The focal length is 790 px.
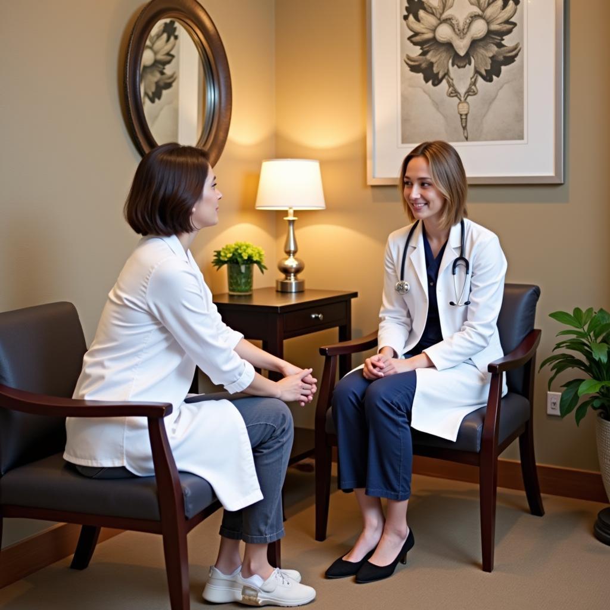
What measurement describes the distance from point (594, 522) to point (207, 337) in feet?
5.39

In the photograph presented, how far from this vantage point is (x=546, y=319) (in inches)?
122

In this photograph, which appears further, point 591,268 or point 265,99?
point 265,99

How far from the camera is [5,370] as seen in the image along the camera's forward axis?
6.77ft

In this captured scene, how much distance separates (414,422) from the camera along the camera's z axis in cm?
244

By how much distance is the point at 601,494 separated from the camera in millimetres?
3037

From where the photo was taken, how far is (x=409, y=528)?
267cm

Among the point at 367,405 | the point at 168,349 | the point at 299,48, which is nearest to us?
the point at 168,349

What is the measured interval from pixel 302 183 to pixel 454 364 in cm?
109

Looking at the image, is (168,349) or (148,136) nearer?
(168,349)

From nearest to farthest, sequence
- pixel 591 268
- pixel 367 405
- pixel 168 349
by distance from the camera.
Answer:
pixel 168 349, pixel 367 405, pixel 591 268

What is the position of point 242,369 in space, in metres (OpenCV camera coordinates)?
(-0.17, 0.17, 2.11)

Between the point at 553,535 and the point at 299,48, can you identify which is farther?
the point at 299,48

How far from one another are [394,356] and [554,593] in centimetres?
89

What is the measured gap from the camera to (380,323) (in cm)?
283

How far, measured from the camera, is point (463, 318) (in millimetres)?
2658

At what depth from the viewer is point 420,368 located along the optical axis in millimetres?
2572

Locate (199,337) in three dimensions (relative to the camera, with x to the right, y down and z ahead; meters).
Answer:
(-0.27, 0.08, 2.01)

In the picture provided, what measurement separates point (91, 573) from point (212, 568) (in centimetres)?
44

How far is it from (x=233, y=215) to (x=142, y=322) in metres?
1.47

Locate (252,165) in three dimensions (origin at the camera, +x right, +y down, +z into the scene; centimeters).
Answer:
(-23, -62, 352)

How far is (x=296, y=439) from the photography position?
329cm

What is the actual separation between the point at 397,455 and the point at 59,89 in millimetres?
1556
